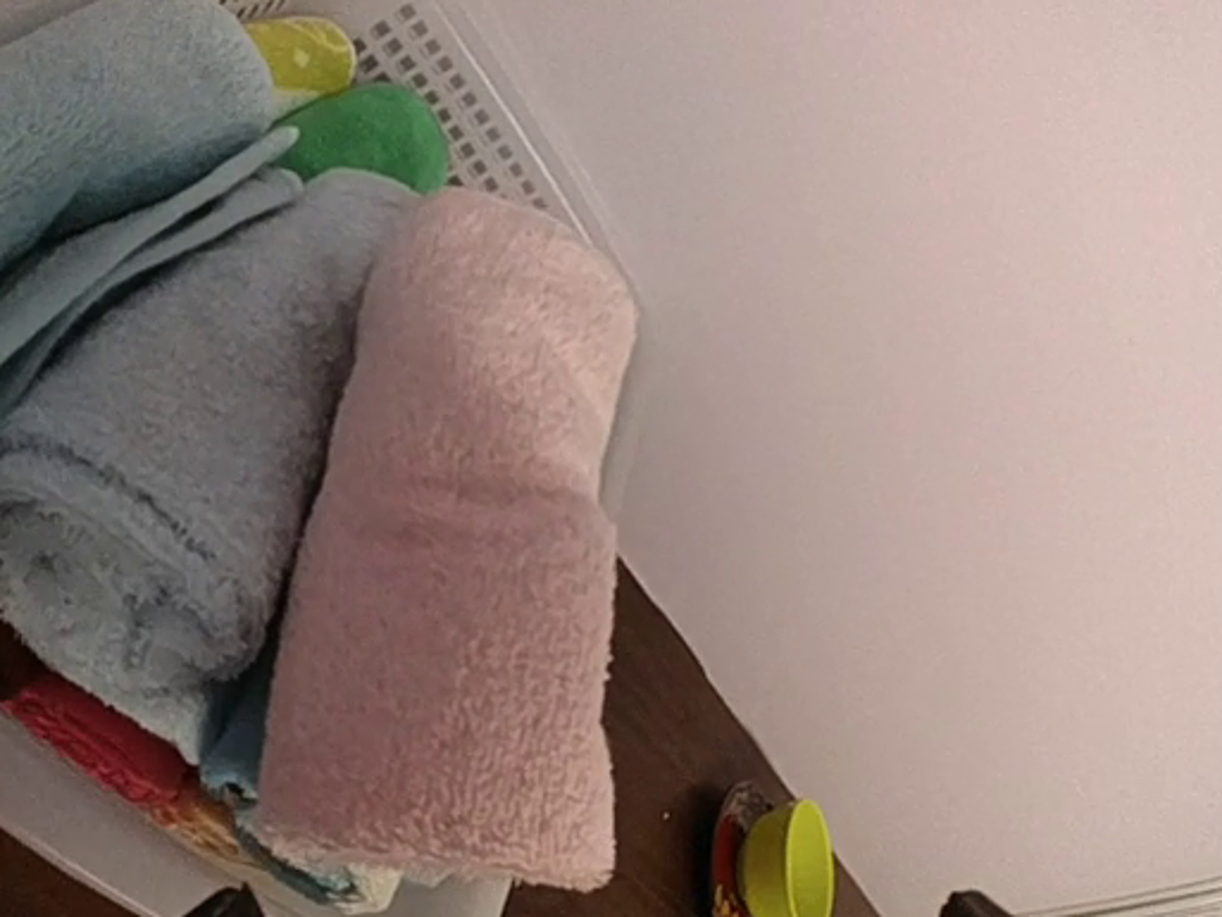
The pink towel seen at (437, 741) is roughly 58 mm across.
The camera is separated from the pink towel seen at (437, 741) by 124 mm.
